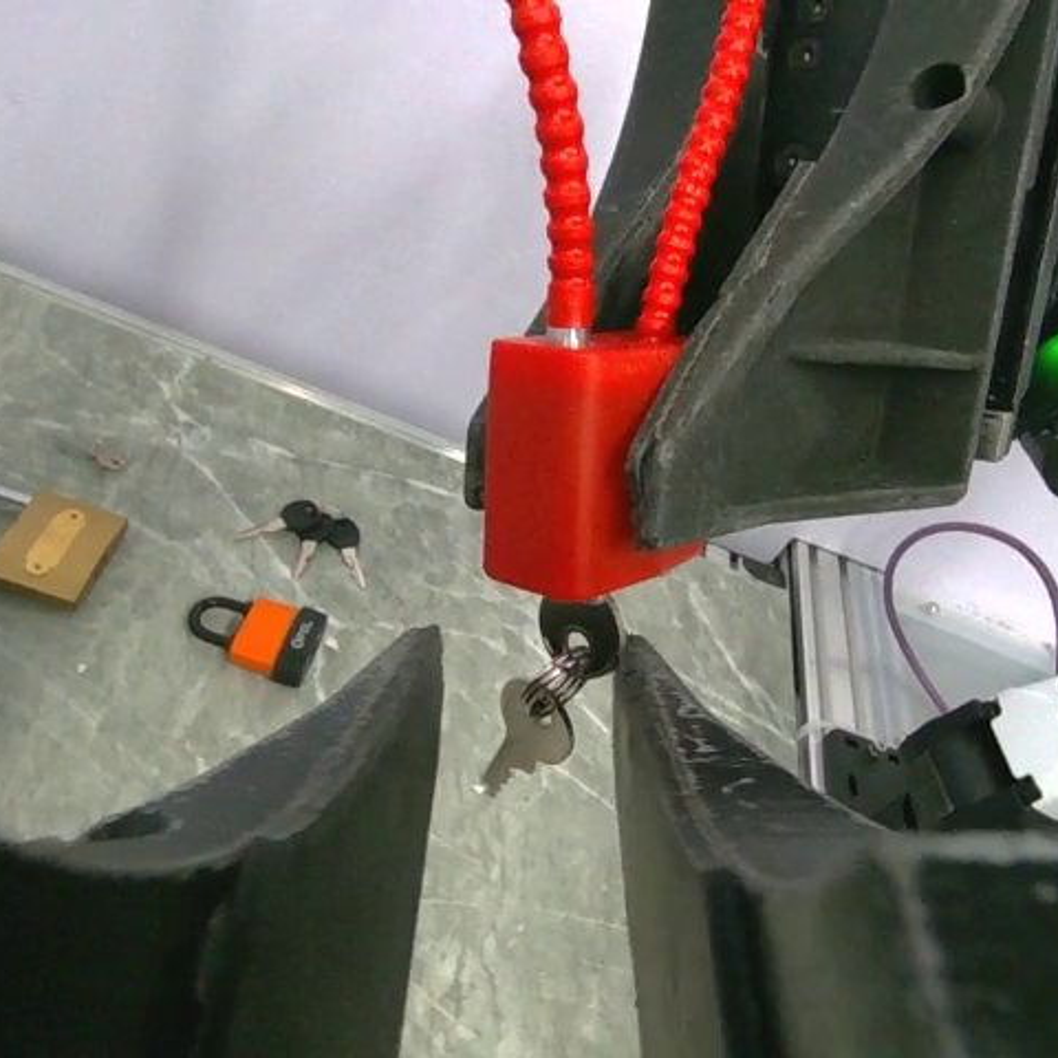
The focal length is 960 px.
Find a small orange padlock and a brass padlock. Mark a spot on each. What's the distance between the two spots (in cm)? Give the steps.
Small orange padlock: pixel (274, 640), depth ≈ 52.6 cm
Brass padlock: pixel (45, 560), depth ≈ 50.8 cm
Difference across the image ≈ 12.7 cm
Depth difference = 52.6 - 50.8 = 1.8 cm
Straight-line distance = √(difference across the image² + depth difference²) = √(12.7² + 1.8²) = 12.8 cm
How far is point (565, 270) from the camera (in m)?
0.113
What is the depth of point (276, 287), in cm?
69.7
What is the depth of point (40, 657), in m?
0.489
